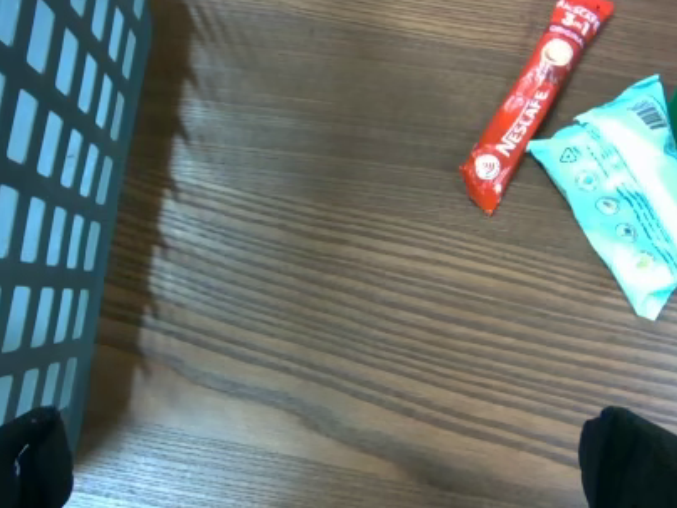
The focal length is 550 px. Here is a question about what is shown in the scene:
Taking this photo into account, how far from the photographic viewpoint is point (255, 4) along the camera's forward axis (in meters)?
0.354

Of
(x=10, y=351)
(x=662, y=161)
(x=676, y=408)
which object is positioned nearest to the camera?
(x=10, y=351)

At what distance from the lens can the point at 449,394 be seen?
324mm

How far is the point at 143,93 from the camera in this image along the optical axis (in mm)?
351

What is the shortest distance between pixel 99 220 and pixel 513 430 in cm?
26.4

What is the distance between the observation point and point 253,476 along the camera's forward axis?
0.324m

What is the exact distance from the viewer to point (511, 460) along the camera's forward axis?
0.319 metres

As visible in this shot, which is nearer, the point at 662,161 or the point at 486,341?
the point at 662,161

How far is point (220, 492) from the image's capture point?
0.324 m

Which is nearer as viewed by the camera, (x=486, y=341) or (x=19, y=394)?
(x=19, y=394)

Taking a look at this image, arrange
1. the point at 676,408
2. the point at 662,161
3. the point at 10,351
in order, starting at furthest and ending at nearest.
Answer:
the point at 676,408
the point at 662,161
the point at 10,351

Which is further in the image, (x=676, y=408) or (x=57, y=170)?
(x=676, y=408)

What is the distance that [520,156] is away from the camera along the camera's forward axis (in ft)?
1.071

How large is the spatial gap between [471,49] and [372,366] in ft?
0.685

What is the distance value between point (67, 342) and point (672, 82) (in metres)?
0.383

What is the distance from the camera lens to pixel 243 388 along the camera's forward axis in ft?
1.080

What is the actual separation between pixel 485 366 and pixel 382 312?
2.68 inches

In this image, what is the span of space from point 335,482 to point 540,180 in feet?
0.720

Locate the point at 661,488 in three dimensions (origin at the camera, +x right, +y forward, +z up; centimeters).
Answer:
(4.6, 7.8, -3.4)

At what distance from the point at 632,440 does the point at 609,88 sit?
312 millimetres

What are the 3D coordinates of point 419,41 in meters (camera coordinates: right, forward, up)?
(0.052, 0.347, 0.137)

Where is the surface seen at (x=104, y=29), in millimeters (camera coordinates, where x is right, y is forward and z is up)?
(-115, 262, 110)

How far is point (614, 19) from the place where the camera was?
0.343m
